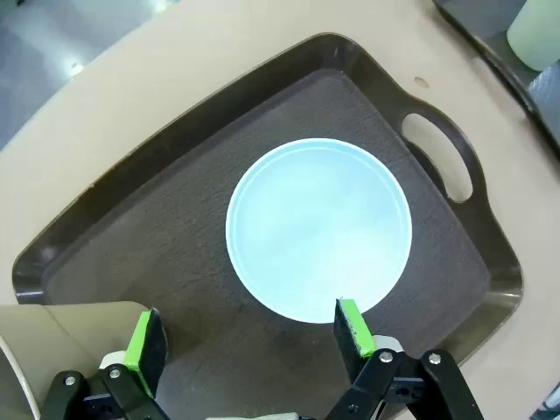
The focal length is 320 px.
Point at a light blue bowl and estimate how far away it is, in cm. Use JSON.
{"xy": [319, 227], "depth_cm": 18.9}
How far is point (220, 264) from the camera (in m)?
0.24
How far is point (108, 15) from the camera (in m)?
1.18
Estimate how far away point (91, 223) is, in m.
0.25
